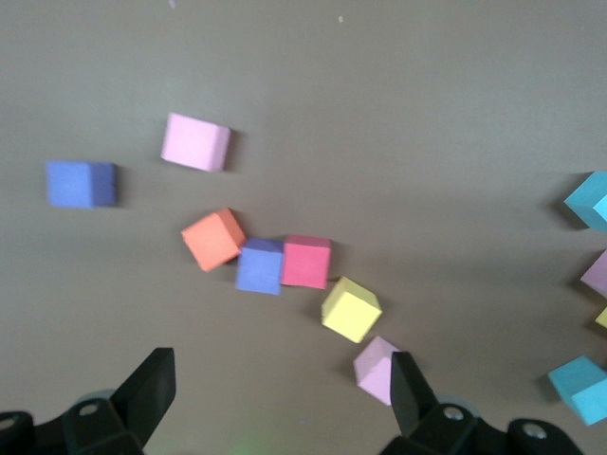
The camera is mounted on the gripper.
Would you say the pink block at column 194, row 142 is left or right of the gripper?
Left.
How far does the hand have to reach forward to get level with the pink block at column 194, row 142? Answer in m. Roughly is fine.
0.32 m.
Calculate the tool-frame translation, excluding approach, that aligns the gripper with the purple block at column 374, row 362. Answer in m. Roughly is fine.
Right 0.11 m, down 0.16 m.
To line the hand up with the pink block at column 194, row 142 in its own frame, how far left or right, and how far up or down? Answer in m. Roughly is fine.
Left 0.13 m, up 0.15 m.
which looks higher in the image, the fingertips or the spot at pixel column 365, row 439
The fingertips.
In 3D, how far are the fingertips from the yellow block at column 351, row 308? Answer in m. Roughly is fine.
0.36 m.
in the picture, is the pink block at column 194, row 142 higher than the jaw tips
Yes.
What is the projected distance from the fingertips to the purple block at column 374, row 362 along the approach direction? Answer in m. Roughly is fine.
0.36 m.
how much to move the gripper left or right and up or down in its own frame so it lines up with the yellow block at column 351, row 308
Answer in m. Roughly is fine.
Right 0.07 m, down 0.08 m.
